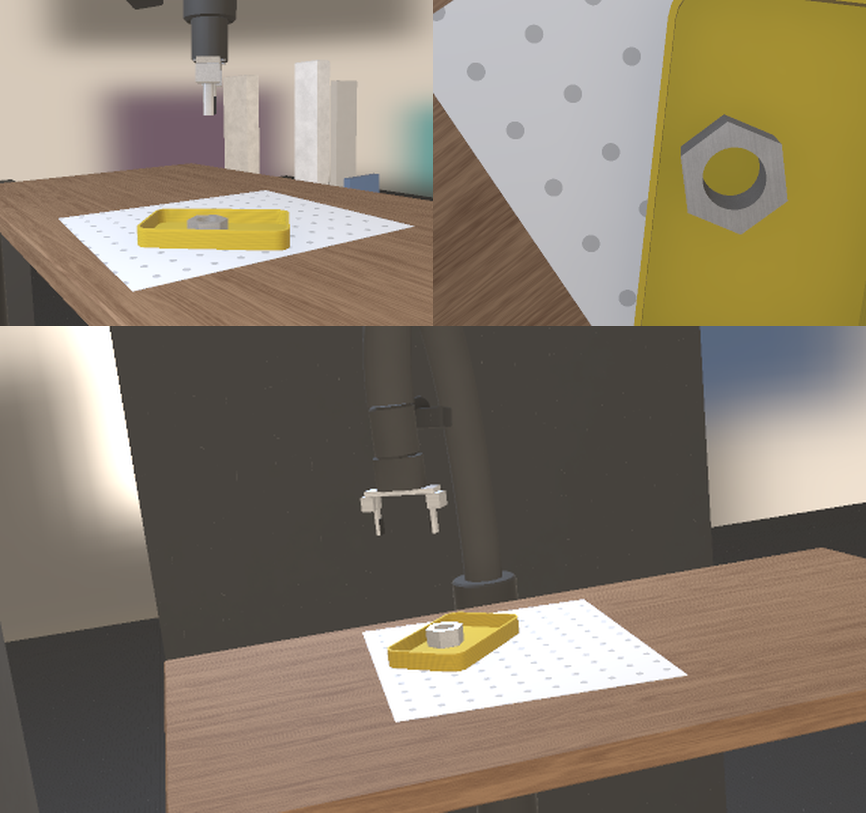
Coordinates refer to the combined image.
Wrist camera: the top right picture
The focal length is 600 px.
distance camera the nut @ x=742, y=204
23.6 centimeters
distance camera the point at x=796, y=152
24.5 centimeters
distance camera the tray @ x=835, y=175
24.6 centimeters
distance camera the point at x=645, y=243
23.9 centimeters
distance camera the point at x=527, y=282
26.7 centimeters
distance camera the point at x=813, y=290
25.7 centimeters
